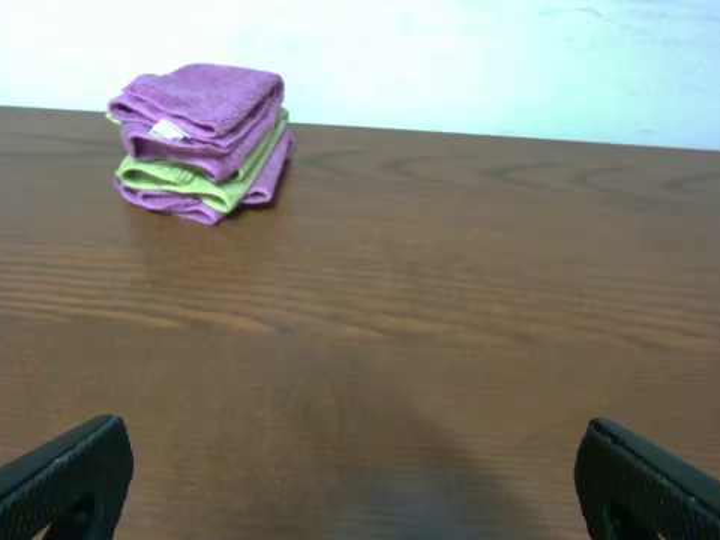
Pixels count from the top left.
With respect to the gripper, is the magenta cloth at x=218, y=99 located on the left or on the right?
left

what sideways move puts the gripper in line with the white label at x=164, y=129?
left 13.8 cm

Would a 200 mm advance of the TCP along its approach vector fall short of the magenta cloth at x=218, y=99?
yes

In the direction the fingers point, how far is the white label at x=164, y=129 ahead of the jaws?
29.5 cm

